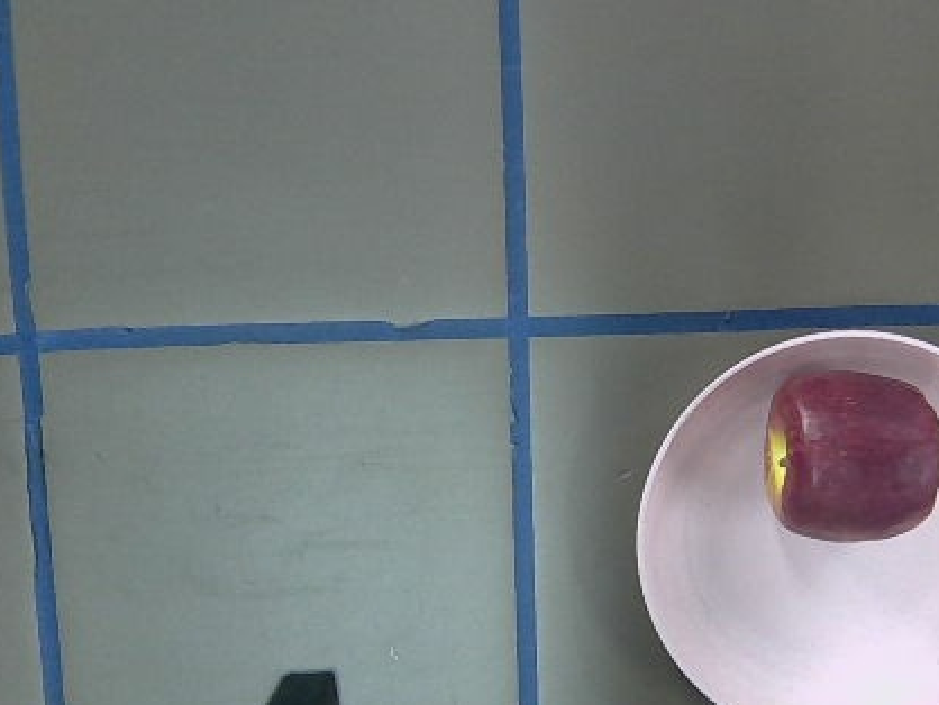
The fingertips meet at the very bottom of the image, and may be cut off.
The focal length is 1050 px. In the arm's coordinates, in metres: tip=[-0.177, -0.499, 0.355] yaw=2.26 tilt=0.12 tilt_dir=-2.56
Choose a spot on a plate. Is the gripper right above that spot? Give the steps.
Plate: at (830, 654)
Where the gripper would land: (610, 464)
Gap right in the image ~ 0.106 m
Gap up in the image ~ -0.095 m
Image right, in the arm's axes = (cos(yaw), sin(yaw)) = (cos(2.26), sin(2.26)) = (-0.636, 0.772)
Image up, in the arm's axes = (-sin(yaw), cos(yaw)) = (-0.772, -0.636)
Move = gap right * image right + gap up * image up = 0.106 * (-0.636, 0.772) + (-0.095) * (-0.772, -0.636) = (0.006, 0.142) m
New position = tip + move = (-0.177, -0.499) + (0.006, 0.142) = (-0.171, -0.357) m
Distance to move = sqrt(0.006**2 + 0.142**2) = 0.142 m
Lined up (within 0.02 m)? 0.142 >= 0.02, so no
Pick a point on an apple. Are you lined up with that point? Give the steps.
Apple: at (857, 456)
Where the gripper would land: (610, 464)
Gap right in the image ~ 0.099 m
Gap up in the image ~ 0.009 m
Image right, in the arm's axes = (cos(yaw), sin(yaw)) = (cos(2.26), sin(2.26)) = (-0.636, 0.772)
Image up, in the arm's axes = (-sin(yaw), cos(yaw)) = (-0.772, -0.636)
Move = gap right * image right + gap up * image up = 0.099 * (-0.636, 0.772) + 0.009 * (-0.772, -0.636) = (-0.070, 0.071) m
New position = tip + move = (-0.177, -0.499) + (-0.070, 0.071) = (-0.247, -0.428) m
Distance to move = sqrt((-0.070)**2 + 0.071**2) = 0.100 m
Lined up (within 0.02 m)? 0.100 >= 0.02, so no
